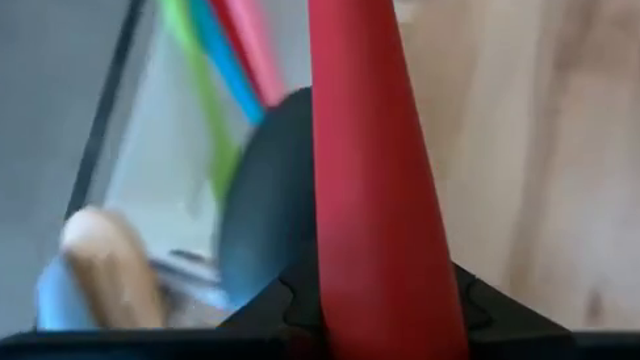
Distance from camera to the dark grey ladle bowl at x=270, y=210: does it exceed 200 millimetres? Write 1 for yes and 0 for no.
0
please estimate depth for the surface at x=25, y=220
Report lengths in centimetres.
Somewhere near 163.0 centimetres.
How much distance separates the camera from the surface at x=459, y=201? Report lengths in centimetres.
About 26.4 centimetres.
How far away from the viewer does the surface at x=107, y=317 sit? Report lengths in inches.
8.3 inches, roughly.
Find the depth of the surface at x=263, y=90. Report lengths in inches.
It's 10.3 inches away.
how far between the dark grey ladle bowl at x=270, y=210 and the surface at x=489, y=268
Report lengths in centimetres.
They're about 15.2 centimetres apart.
